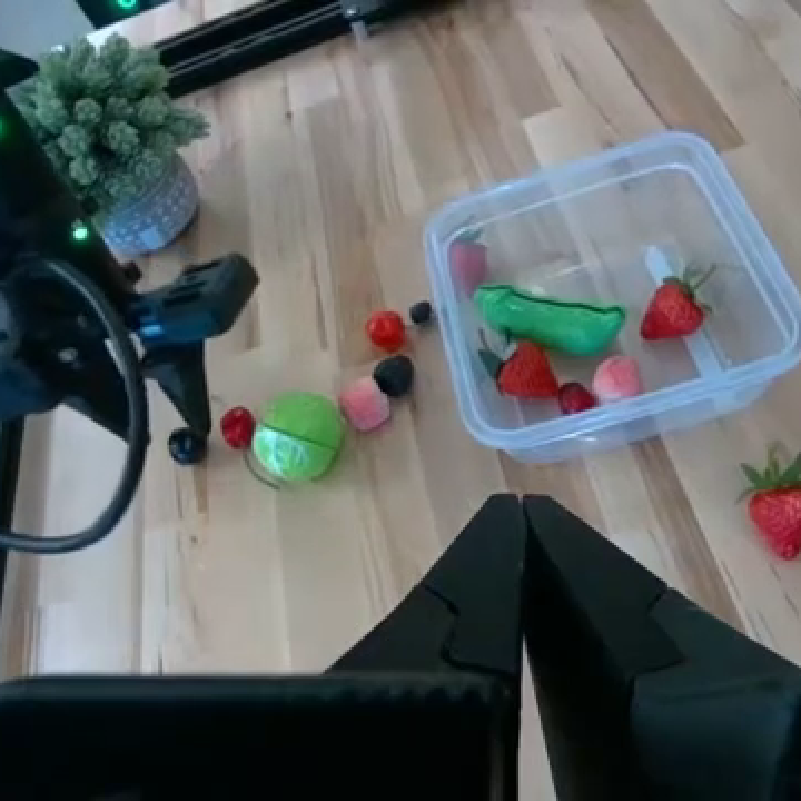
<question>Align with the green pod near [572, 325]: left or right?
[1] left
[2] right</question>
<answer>2</answer>
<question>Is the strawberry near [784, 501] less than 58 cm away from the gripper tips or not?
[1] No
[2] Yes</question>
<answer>2</answer>
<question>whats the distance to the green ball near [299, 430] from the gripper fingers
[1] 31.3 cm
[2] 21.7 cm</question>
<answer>1</answer>
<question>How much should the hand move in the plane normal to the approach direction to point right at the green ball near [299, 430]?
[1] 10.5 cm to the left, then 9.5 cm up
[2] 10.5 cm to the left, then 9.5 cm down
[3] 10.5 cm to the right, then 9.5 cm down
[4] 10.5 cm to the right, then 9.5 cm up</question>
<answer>2</answer>
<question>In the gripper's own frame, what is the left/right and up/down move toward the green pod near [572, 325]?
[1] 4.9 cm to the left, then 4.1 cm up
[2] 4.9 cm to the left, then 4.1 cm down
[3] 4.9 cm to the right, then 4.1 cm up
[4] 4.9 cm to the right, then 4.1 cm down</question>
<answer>4</answer>
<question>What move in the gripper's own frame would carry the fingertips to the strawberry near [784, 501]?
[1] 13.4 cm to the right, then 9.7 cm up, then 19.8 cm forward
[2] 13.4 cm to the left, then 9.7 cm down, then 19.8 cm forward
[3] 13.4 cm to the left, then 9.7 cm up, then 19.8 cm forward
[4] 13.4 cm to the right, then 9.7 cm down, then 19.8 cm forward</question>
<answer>4</answer>
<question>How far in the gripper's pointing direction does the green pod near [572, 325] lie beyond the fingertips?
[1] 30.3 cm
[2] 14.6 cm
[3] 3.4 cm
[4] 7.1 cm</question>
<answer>1</answer>
